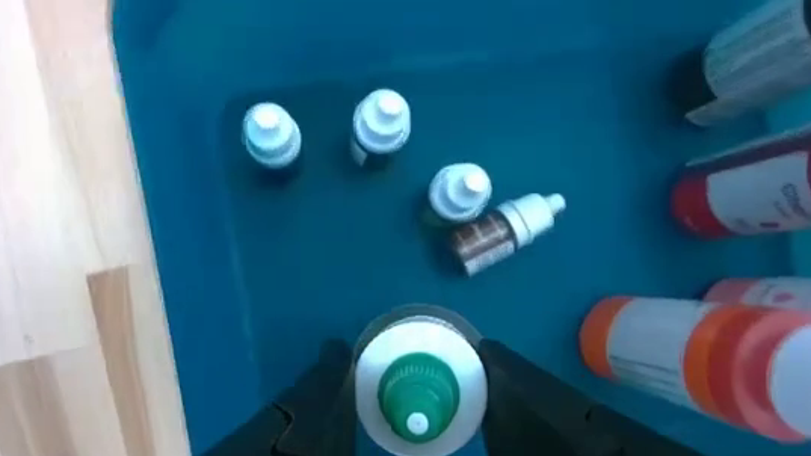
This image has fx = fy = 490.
Query: Tell me the distance from the viewpoint to the green-capped bottle. (in m) Round it. Digits only.
Result: 0.09
